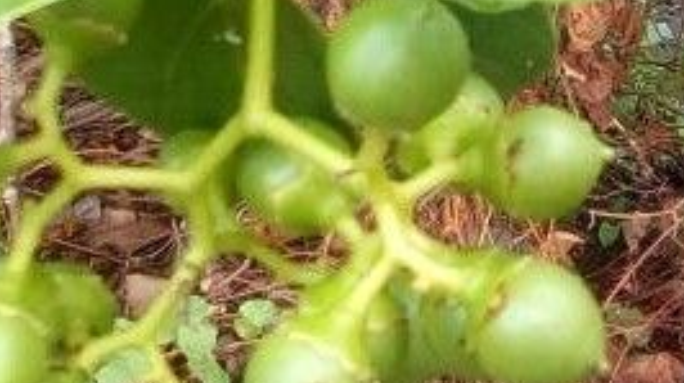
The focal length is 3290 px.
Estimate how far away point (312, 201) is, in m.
0.323
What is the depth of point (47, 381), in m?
0.333
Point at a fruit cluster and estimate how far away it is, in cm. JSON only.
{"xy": [281, 199], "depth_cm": 32.4}
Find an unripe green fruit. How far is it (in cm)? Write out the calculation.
Position in the image: (397, 60)
Opposite edges: (340, 109), (451, 14)
Apparent span = sqrt((451 - 340)**2 + (109 - 14)**2) = 146 px
True span ~ 1.4 cm
Distance from the camera = focal length * true span / apparent span = 3290 * 1.4 / 146 = 31.5 cm
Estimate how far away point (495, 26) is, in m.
0.379
